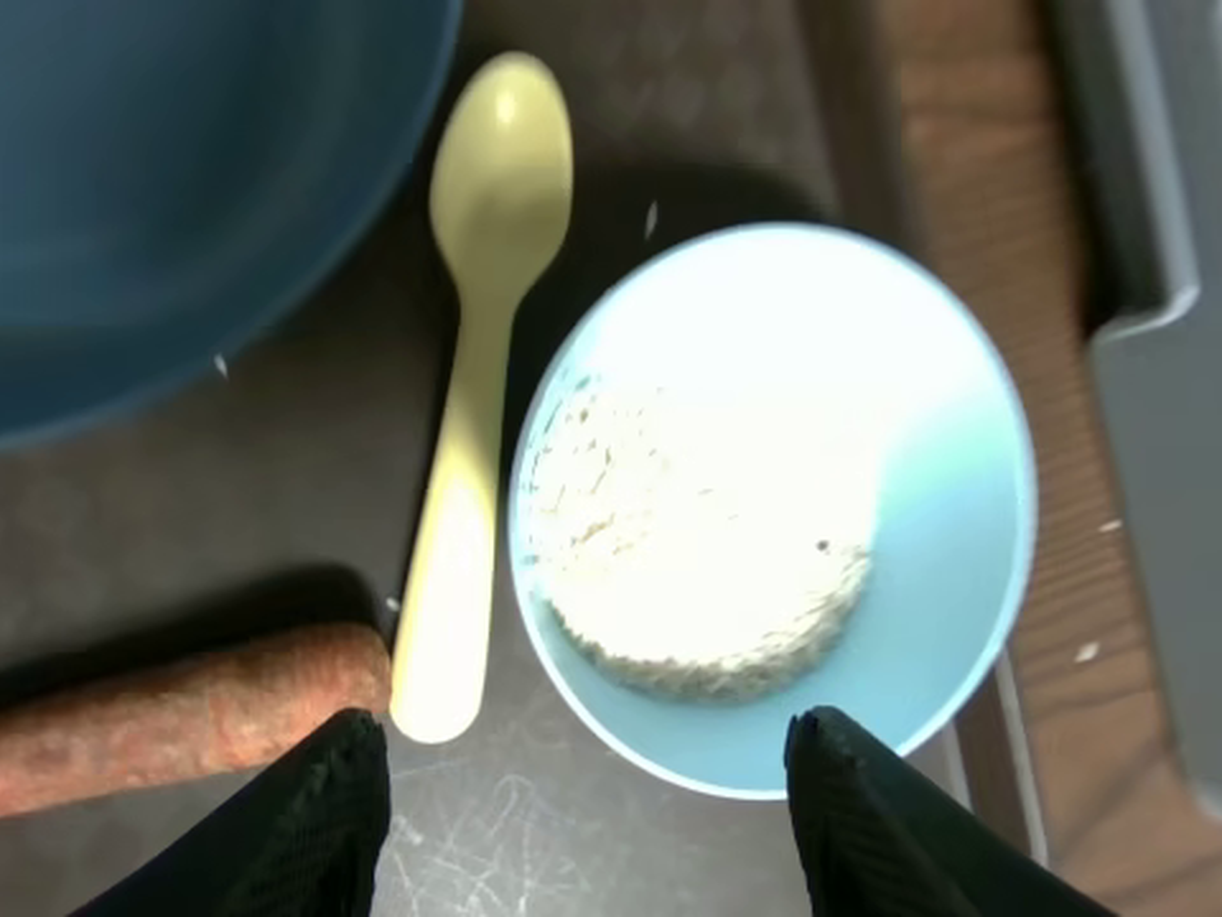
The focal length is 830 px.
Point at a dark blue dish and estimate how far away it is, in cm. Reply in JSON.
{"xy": [42, 205], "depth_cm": 18.0}
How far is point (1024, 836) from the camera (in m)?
0.233
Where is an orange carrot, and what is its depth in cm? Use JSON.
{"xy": [67, 739], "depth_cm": 16.7}
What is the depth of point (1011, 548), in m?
0.186
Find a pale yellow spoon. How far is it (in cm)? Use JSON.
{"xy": [474, 383], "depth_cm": 19.3}
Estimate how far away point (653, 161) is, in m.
0.213
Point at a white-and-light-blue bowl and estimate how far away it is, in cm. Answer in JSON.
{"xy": [958, 459], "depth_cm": 19.6}
